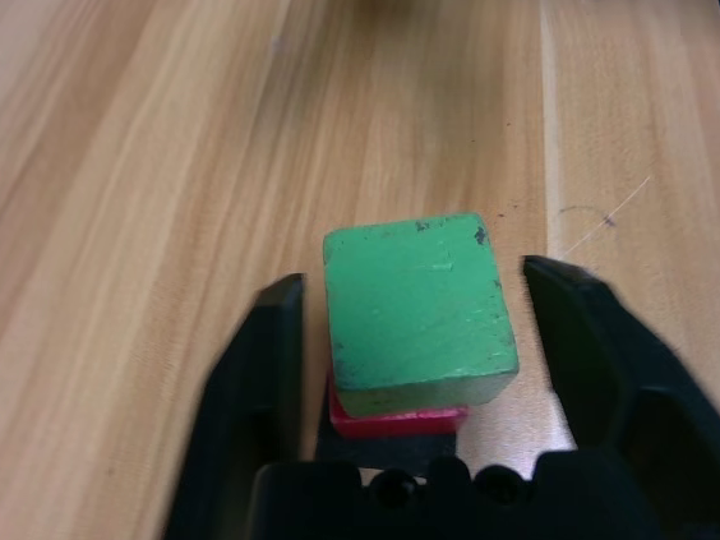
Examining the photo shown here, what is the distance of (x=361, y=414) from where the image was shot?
5.58 inches

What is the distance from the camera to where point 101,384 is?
19.3cm

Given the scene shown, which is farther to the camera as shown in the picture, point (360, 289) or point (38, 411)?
point (38, 411)

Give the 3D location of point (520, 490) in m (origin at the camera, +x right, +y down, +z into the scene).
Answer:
(0.020, 0.027, 0.062)

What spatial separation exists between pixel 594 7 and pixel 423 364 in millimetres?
237

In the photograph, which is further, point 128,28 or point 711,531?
point 128,28

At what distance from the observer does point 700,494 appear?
7.3cm

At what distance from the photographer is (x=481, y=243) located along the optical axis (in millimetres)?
134

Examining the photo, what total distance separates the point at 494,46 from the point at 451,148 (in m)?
0.068

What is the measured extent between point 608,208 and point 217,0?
0.227 metres

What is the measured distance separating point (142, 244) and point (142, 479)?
0.313 ft

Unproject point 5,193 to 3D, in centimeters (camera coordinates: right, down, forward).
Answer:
(-16.4, -3.5, 22.8)

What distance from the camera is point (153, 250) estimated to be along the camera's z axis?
0.705 ft

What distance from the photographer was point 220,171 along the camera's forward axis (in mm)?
229

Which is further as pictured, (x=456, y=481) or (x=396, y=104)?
(x=396, y=104)

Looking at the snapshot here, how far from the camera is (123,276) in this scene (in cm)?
21.1

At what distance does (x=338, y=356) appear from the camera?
0.404 feet

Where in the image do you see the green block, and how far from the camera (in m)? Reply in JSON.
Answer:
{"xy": [416, 312], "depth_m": 0.126}

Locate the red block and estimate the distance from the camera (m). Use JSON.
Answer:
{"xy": [396, 418], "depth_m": 0.150}
